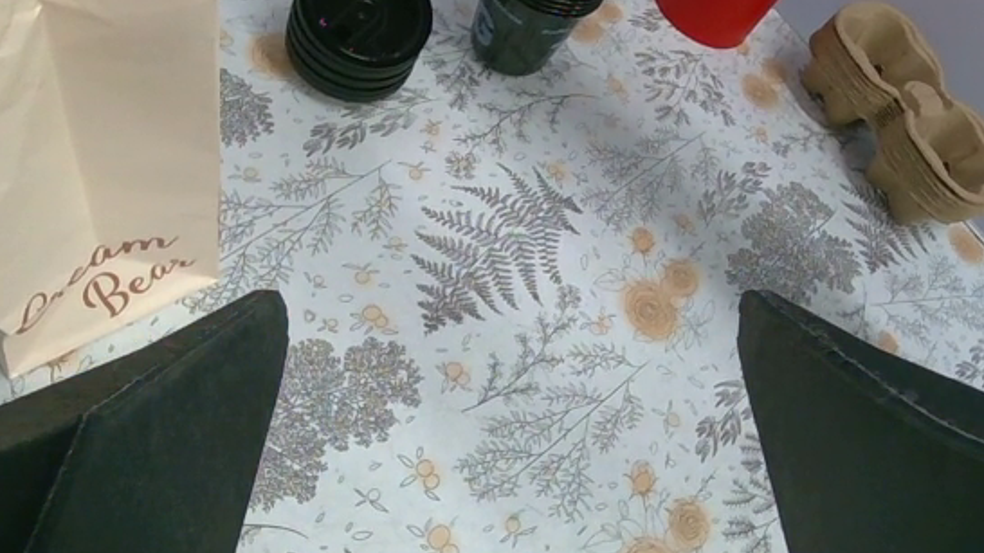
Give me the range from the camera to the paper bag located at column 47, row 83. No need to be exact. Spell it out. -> twenty-seven centimetres
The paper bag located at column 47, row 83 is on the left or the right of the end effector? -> left
